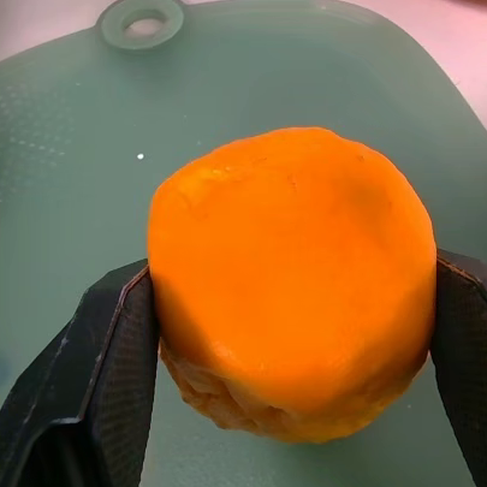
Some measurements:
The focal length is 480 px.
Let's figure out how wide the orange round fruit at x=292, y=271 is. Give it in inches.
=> I'd estimate 2.0 in.
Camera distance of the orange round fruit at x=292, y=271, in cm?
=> I'd say 8.0 cm.
